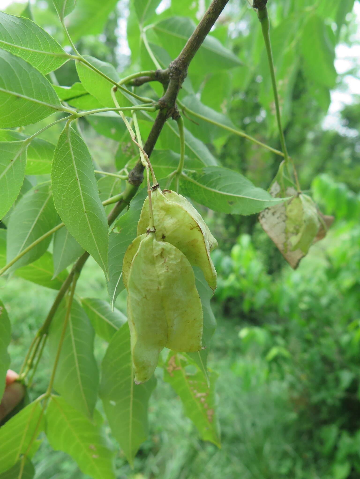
Operator: Set the gripper width for the inflated papery capsule seen at [161, 304]: how wide is it? Use inches. No need to be exact. Format: JSON
Robot: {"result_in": 1}
Operator: From end to end, how long is the green leaf seen at [78, 195]? Use inches. No need to be exact. Format: JSON
Robot: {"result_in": 2}
Operator: Depth reading at the inflated papery capsule seen at [161, 304]? Use inches. No need to be exact. Format: JSON
Robot: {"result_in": 6}
Operator: Can you measure the inflated papery capsule seen at [161, 304] to the green leaf seen at [78, 195]? Use inches. No need to be exact. Format: JSON
Robot: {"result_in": 2}
